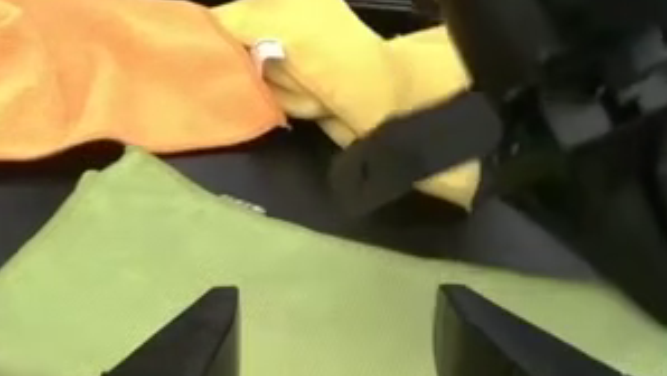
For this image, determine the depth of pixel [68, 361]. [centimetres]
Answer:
24.8
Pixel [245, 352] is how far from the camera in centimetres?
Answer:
27.2
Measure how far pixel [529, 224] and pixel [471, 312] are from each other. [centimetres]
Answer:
29.2
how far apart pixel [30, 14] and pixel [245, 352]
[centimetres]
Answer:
28.0
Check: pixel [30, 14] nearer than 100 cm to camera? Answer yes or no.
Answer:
Yes.
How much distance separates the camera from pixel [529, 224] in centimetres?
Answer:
37.7
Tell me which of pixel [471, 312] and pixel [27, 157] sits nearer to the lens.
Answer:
pixel [471, 312]
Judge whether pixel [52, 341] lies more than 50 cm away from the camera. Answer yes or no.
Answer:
No.
